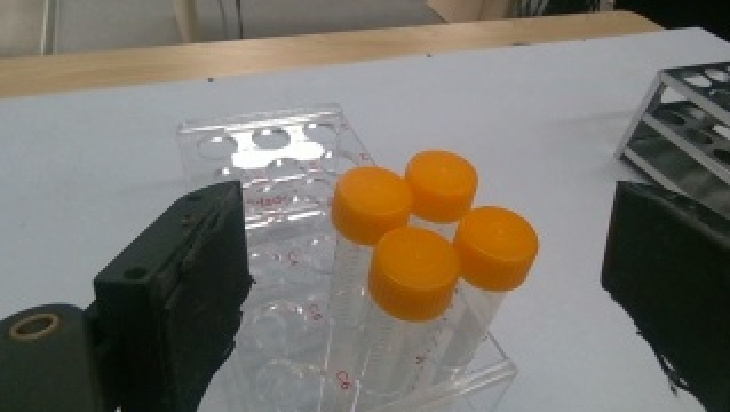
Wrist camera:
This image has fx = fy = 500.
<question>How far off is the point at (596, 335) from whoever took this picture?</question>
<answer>About 254 millimeters from the camera.</answer>
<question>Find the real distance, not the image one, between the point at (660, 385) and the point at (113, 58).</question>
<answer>Straight line: 470 millimeters.</answer>
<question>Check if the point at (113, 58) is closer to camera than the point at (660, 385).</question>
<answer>no</answer>
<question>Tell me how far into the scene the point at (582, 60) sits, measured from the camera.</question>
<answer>The camera is 494 millimeters from the point at (582, 60).</answer>
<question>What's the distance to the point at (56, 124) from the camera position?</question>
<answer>Maybe 329 millimeters.</answer>
